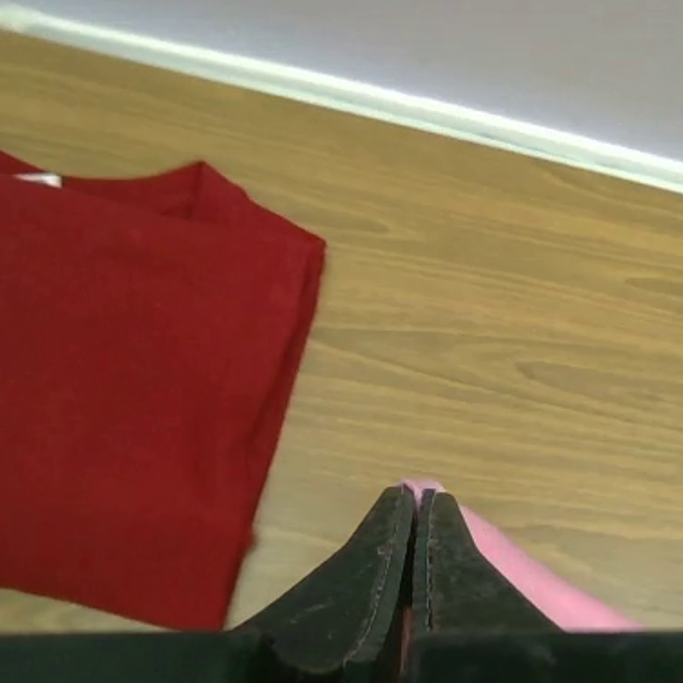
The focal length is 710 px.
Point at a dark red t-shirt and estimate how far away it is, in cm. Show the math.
Position in the image: (82, 344)
Edges: (9, 586), (95, 181)
Apparent size = sqrt((95 - 9)^2 + (586 - 181)^2) = 414 px
Real size: about 21.5 cm
Depth = focal length * real size / apparent size = 710 * 21.5 / 414 = 36.9 cm
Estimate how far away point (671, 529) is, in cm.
40.3
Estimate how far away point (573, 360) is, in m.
0.416
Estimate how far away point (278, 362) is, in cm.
36.3
